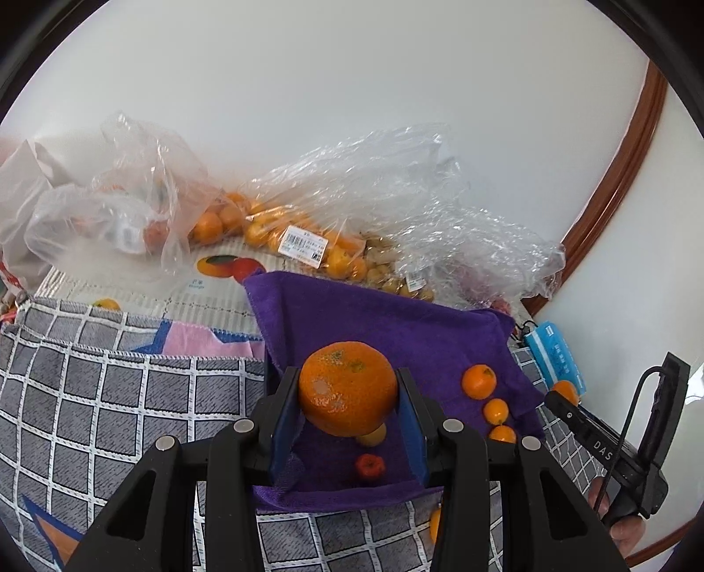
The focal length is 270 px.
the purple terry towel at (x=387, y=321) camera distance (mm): 312
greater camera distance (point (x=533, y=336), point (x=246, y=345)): point (x=533, y=336)
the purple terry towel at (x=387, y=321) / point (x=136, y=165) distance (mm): 296
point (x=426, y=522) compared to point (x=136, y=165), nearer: point (x=136, y=165)
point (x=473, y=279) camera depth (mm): 370
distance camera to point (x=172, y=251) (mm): 191
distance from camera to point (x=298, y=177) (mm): 293
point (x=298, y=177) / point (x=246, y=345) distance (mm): 201
